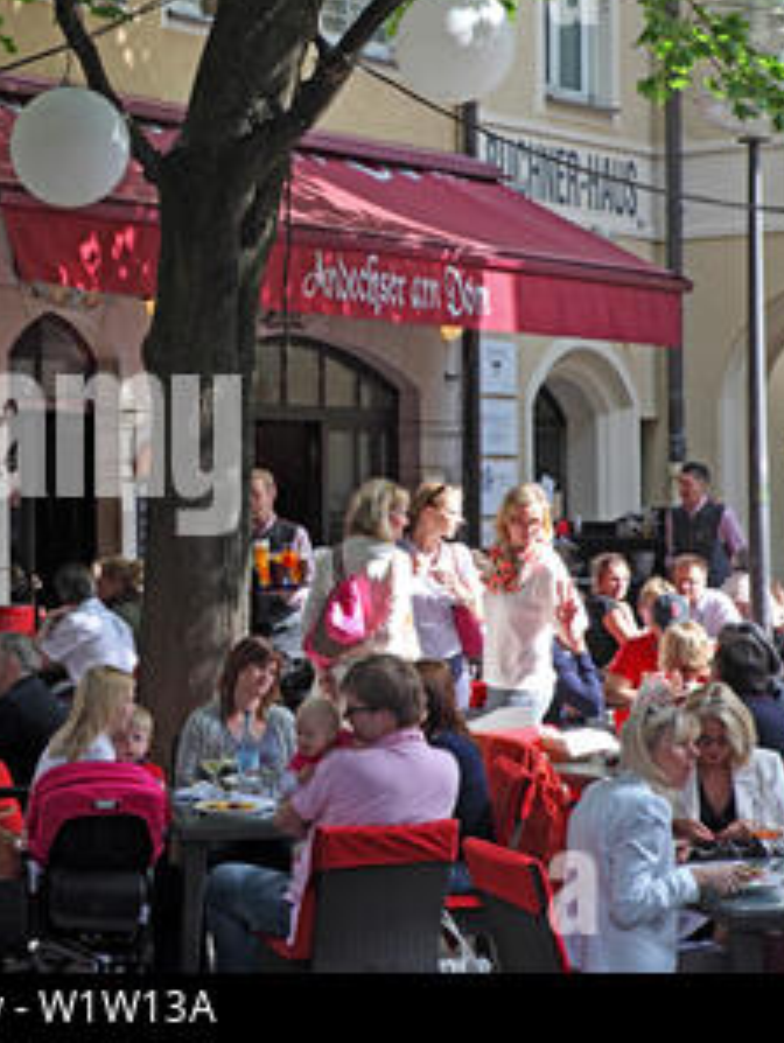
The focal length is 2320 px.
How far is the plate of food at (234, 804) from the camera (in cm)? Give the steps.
Endpoints: (192, 802), (276, 805)
True span ≈ 28.4 cm
Apparent span = √((276 - 192)² + (805 - 802)²) = 84 px
Distance = focal length · true span / apparent span = 2320 · 28.4 / 84 = 784.4 cm
